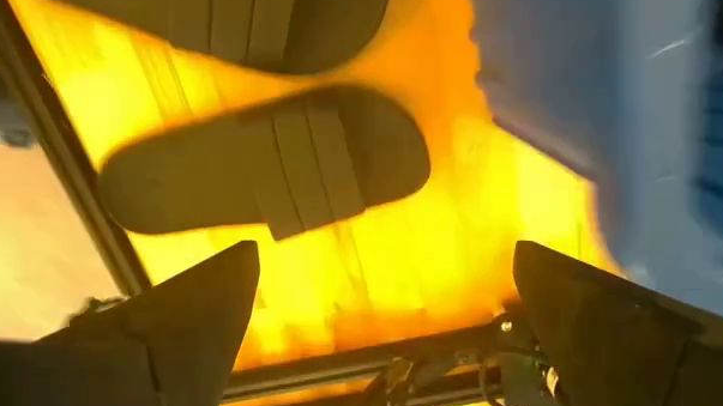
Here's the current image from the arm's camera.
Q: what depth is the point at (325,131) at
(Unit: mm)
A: 250 millimetres.
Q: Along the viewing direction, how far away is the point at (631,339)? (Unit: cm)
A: The depth is 7.0 centimetres.
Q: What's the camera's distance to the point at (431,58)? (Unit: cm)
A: Maybe 25.6 centimetres.
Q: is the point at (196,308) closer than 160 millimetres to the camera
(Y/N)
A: Y.
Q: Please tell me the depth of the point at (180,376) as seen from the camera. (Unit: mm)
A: 66 millimetres, roughly.
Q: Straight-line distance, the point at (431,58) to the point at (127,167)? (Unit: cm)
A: Somewhere around 22.4 centimetres.
